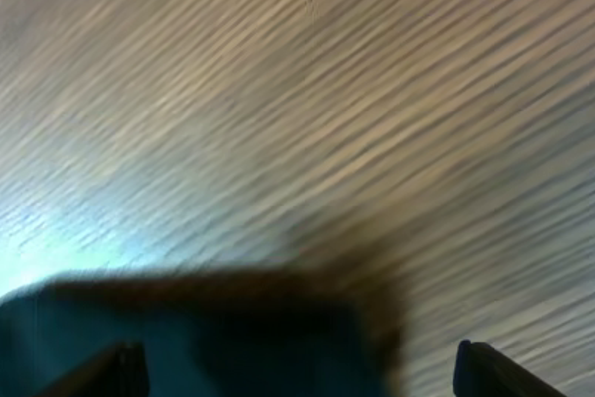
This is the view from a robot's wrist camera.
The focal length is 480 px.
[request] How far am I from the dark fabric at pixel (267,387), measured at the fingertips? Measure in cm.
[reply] Roughly 3.8 cm.
